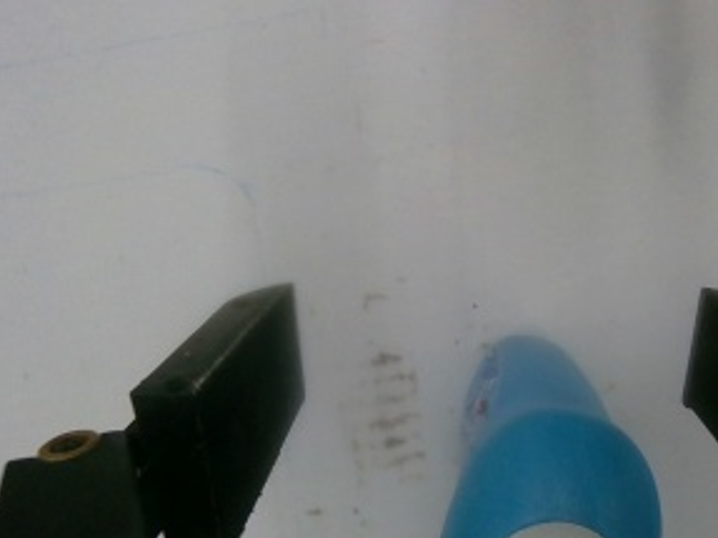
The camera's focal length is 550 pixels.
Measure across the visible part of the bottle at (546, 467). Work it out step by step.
True size ≈ 4.5 cm
Edge pixels: (464, 467), (649, 467)
Size in the image = 649 - 464 = 185 px
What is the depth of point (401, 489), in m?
0.294
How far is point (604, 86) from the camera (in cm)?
27.6
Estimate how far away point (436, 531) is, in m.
0.293
